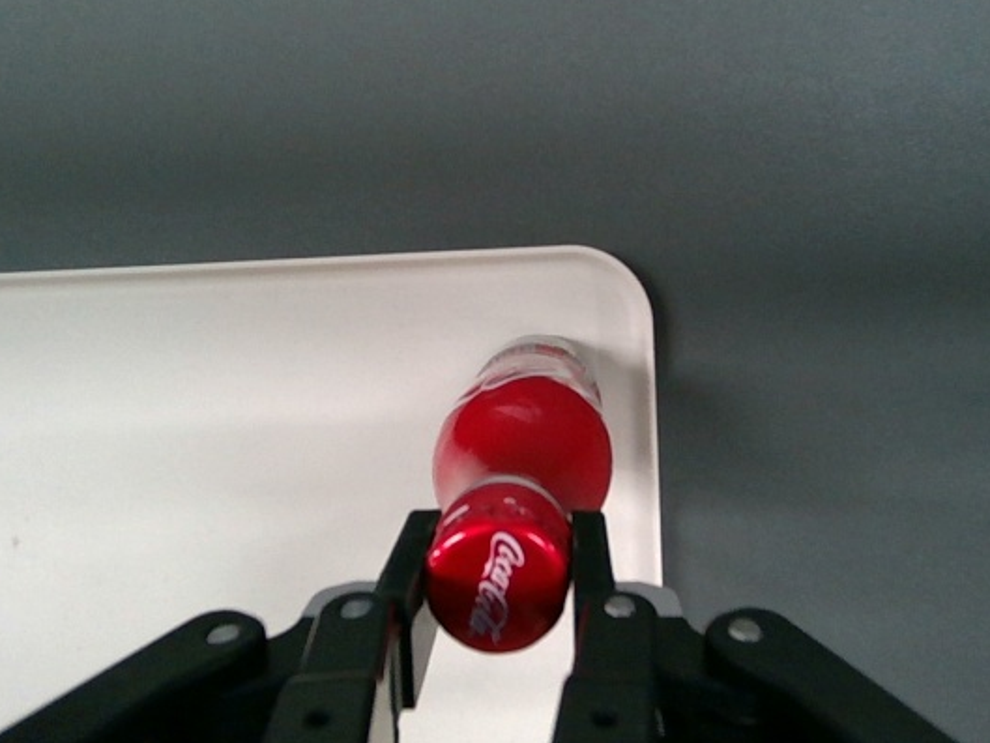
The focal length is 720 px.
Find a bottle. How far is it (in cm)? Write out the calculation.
Pixel: (523, 453)
Edge pixels: (435, 487), (603, 500)
Apparent size = √((603 - 435)² + (500 - 487)²) = 169 px
Real size ≈ 4.3 cm
Depth = focal length · real size / apparent size = 720 · 4.3 / 169 = 18.3 cm
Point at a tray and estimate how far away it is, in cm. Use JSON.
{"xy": [178, 442], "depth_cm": 33.7}
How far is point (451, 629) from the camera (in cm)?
12.9
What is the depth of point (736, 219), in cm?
31.2
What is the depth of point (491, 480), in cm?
14.2
